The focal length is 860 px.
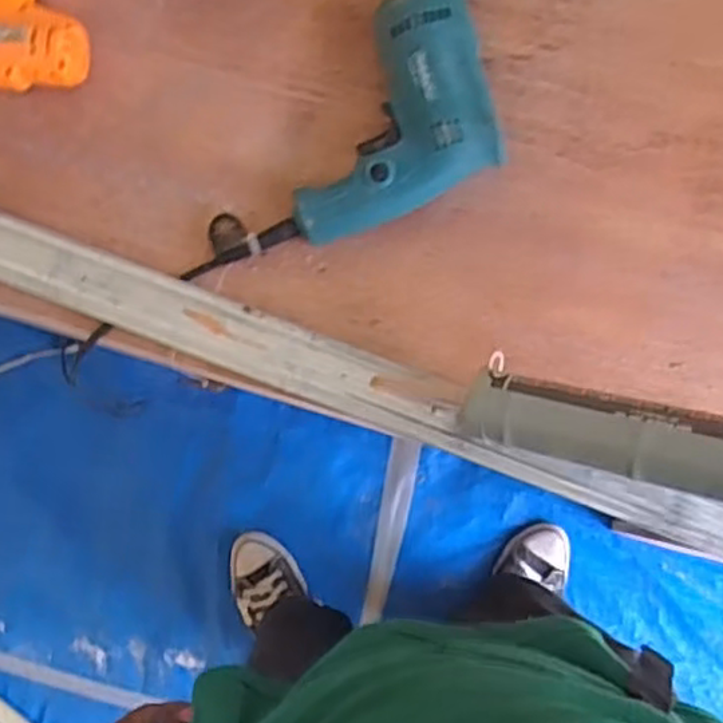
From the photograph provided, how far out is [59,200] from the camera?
2.306 ft

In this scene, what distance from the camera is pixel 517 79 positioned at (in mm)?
707

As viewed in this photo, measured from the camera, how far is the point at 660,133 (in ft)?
2.294

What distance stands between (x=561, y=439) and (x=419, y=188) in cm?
22.2

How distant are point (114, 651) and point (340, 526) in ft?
1.356

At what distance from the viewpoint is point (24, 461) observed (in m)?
1.377

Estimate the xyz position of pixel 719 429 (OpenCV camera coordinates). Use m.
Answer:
(0.216, 0.041, 0.526)

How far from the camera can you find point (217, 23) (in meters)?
0.716

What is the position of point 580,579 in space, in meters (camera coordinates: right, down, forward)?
(0.343, 0.342, 1.346)

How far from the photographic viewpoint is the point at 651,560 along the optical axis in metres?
1.327

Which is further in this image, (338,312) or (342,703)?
(338,312)

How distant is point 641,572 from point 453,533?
29.5 cm

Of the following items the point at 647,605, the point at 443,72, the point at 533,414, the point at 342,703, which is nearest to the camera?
the point at 342,703

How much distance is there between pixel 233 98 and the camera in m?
0.712

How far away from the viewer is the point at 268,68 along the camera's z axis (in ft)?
2.334

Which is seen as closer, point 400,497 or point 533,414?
point 533,414

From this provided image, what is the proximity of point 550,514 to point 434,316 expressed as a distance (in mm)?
757

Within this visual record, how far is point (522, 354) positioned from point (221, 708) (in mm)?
348

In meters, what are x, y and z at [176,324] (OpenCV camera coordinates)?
(-0.143, -0.028, 0.662)

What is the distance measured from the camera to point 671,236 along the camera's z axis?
27.29 inches

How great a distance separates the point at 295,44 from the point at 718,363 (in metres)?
0.420

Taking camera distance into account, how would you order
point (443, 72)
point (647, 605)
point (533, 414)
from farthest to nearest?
1. point (647, 605)
2. point (443, 72)
3. point (533, 414)

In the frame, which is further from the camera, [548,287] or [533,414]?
[548,287]
